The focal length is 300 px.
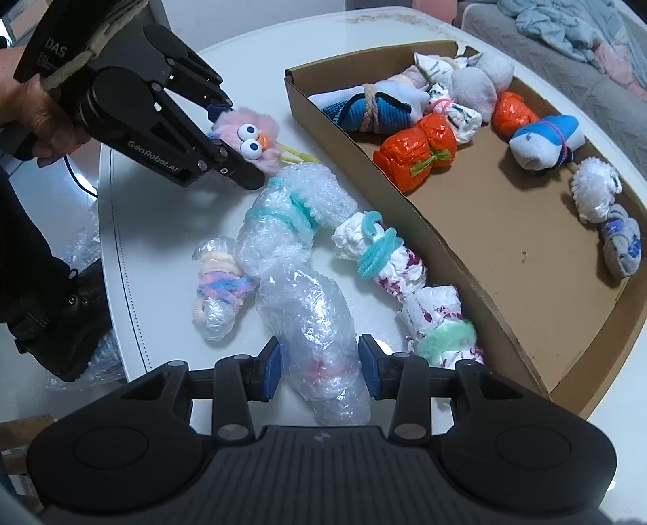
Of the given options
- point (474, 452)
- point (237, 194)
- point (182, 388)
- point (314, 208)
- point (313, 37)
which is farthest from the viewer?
point (313, 37)

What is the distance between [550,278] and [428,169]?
123 mm

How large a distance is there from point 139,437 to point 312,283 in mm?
95

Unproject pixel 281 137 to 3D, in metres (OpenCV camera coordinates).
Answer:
(-0.036, -0.123, 0.249)

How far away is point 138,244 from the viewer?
0.210 m

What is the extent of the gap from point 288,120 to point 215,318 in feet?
0.663

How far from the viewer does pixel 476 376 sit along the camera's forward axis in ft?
0.256

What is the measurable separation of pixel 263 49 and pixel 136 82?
321 millimetres

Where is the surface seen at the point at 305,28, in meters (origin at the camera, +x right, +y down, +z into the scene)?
(-0.027, -0.414, 0.378)

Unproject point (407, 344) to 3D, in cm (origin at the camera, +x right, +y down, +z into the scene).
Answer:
(5.0, 4.0, 16.8)

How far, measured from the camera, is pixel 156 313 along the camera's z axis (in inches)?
7.28

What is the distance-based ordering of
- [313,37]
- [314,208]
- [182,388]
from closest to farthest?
[182,388] < [314,208] < [313,37]

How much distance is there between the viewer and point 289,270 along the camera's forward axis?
0.136 m

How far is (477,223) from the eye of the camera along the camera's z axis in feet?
0.640

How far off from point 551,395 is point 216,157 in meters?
0.259

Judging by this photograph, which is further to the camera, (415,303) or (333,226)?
(333,226)

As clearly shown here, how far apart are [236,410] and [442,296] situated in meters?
0.116

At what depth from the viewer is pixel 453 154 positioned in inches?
7.87

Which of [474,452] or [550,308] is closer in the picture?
[474,452]

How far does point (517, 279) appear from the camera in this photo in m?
0.176

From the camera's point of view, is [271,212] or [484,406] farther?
[271,212]

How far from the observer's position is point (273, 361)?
0.357 ft

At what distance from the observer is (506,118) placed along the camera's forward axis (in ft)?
0.706
